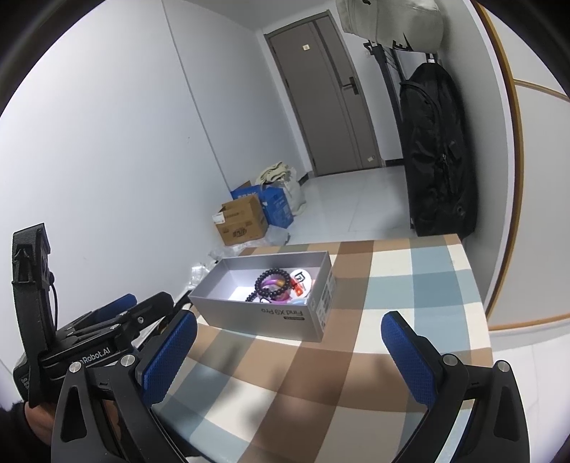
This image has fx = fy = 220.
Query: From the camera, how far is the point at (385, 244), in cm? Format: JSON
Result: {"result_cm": 34.5}
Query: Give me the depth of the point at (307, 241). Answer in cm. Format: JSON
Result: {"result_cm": 132.6}
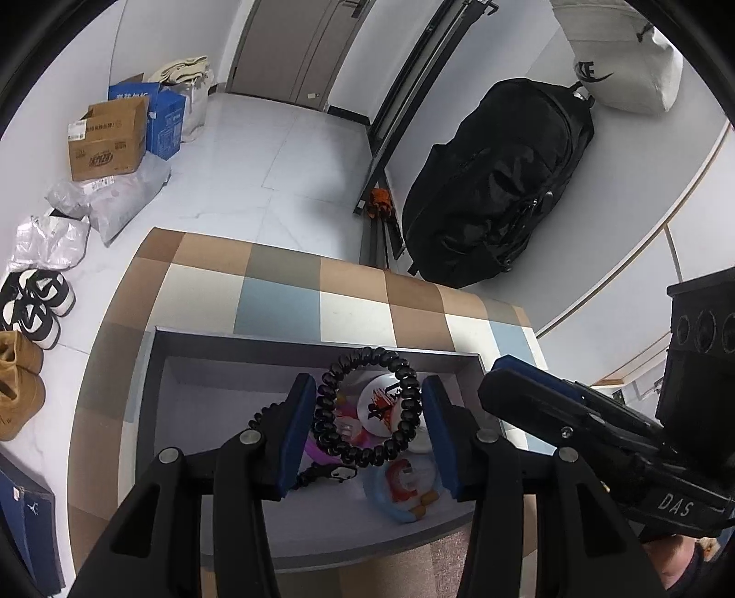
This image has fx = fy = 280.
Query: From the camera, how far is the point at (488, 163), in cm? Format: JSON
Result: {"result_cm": 36.6}
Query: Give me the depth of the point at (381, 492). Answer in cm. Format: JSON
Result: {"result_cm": 14.4}
